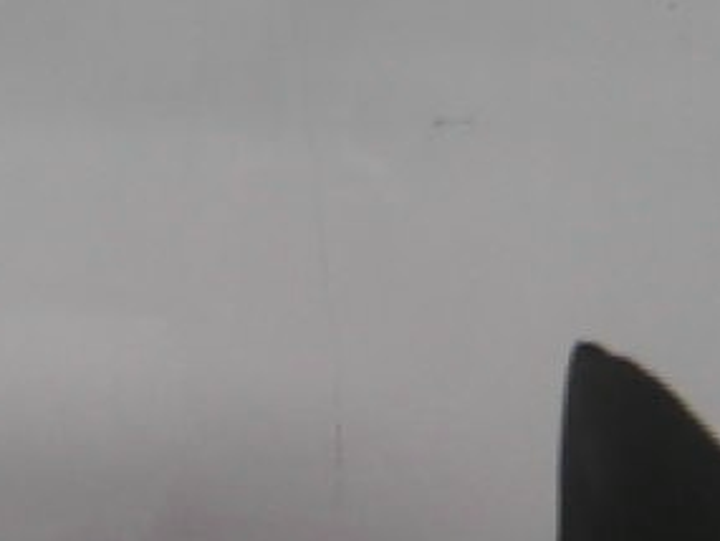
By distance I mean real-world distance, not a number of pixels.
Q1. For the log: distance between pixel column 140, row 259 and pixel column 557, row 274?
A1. 9.6 centimeters.

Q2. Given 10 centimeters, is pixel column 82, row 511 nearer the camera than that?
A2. No.

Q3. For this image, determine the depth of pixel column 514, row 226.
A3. 29.2 centimeters.

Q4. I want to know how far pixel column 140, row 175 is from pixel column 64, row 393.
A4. 5.3 centimeters.

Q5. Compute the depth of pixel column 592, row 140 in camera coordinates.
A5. 29.0 centimeters.

